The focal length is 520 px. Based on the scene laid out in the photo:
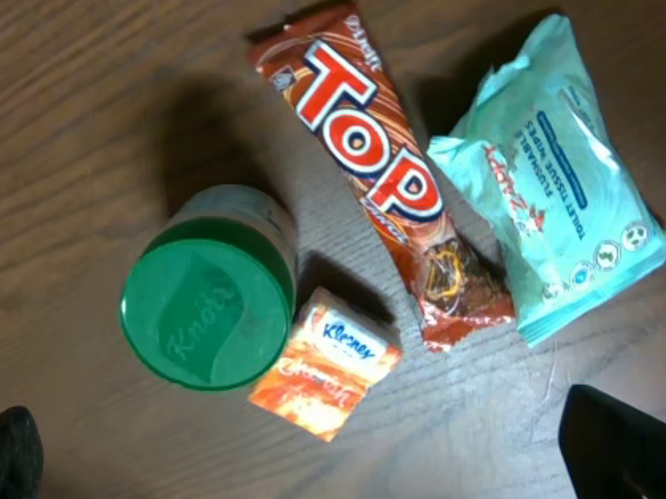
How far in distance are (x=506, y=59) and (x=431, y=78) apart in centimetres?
3.4

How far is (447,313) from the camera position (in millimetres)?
260

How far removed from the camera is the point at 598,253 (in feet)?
0.793

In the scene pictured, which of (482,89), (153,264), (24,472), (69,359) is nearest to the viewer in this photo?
(24,472)

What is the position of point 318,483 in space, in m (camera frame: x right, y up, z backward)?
(-0.009, -0.149, -0.327)

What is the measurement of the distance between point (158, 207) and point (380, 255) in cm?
11.8

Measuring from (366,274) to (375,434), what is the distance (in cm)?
10.6

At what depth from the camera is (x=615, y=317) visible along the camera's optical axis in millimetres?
287

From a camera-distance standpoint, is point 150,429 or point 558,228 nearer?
point 558,228

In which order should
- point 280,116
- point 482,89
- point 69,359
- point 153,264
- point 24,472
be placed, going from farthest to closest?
point 69,359 > point 280,116 > point 482,89 > point 153,264 > point 24,472

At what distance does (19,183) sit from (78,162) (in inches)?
1.38

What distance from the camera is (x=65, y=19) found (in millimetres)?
228

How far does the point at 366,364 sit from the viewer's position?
10.10 inches

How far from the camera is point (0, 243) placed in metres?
0.266

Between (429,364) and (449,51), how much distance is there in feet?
0.542

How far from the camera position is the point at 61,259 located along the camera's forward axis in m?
0.269

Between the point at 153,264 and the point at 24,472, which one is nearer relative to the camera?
the point at 24,472

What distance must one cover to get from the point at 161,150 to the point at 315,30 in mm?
94

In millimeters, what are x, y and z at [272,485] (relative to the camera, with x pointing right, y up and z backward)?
(-39, -152, -327)

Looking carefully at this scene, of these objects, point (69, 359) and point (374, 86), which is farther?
point (69, 359)

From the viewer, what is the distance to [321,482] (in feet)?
1.070

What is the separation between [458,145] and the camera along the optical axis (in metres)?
0.219

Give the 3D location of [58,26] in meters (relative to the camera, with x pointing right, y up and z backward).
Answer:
(-0.128, 0.104, -0.229)
